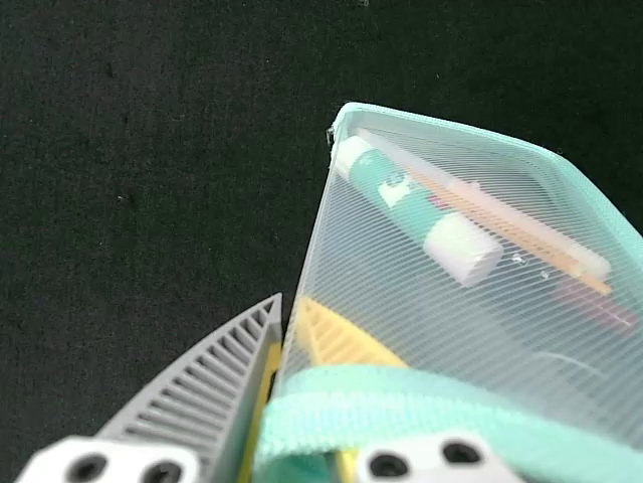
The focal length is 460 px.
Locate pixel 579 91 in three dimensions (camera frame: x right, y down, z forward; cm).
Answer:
(14.8, -8.0, 25.4)

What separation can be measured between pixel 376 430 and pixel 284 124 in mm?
196

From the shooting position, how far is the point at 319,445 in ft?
0.26

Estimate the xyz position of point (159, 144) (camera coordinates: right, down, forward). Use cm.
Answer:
(-8.2, -4.9, 24.7)

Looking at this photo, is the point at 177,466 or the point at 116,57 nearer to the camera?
the point at 177,466

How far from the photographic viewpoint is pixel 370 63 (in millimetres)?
249

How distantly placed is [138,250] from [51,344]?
7.0cm

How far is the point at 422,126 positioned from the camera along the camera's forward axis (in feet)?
0.81

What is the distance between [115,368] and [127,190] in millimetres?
98

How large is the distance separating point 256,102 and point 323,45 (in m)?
0.05

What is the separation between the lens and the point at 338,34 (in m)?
0.25

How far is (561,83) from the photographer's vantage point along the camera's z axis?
0.25 meters

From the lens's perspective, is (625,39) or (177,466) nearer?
(177,466)

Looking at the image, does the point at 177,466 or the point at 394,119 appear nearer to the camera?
the point at 177,466

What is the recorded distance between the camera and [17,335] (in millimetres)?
253

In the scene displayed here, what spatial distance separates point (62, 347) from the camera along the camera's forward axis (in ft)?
0.82

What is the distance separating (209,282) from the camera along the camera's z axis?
25.1 centimetres

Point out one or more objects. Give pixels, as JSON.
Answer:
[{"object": "pencil", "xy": [513, 230]}, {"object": "glue stick", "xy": [418, 209]}]
